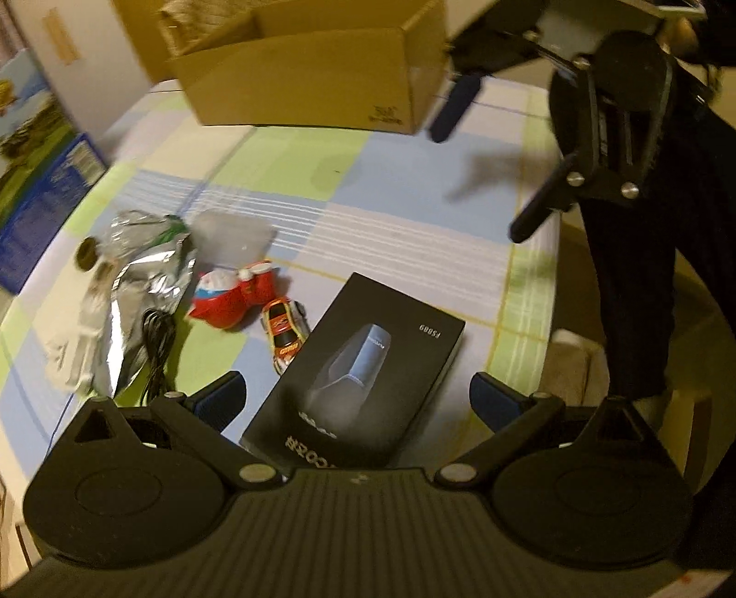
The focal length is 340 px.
Prompt: Which of the two, the black shaver box near (x=368, y=359) or the orange toy car near (x=285, y=334), is further from the camera?
Response: The orange toy car is the more distant one.

Prompt: From the camera's point of view, which is nearer: the checked tablecloth near (x=414, y=184) or pixel (x=234, y=293)?
Response: Pixel (x=234, y=293) is nearer.

Prompt: What is the distance between the camera and the open cardboard box near (x=313, y=78), in cm?
Response: Approximately 32.3 centimetres.

Prompt: how far away is pixel (x=251, y=245) from the camera in this shot
(Unit: cm)
Response: 30.4 centimetres or so.

Prompt: the depth at pixel (x=299, y=227), in cm?
Response: About 31.1 centimetres from the camera.

Prompt: Which has the larger distance to the camera, pixel (x=120, y=296) or pixel (x=363, y=281)?
Response: Pixel (x=120, y=296) is the farther one.

